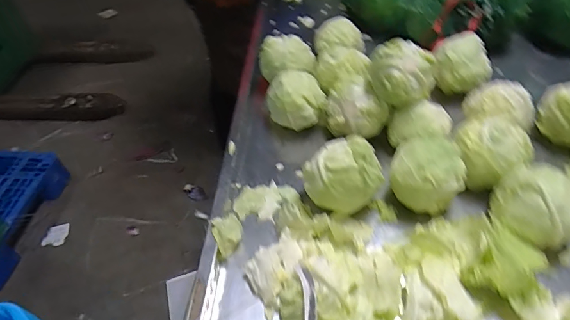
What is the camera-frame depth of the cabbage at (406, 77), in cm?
68.3
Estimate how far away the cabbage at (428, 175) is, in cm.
60.6
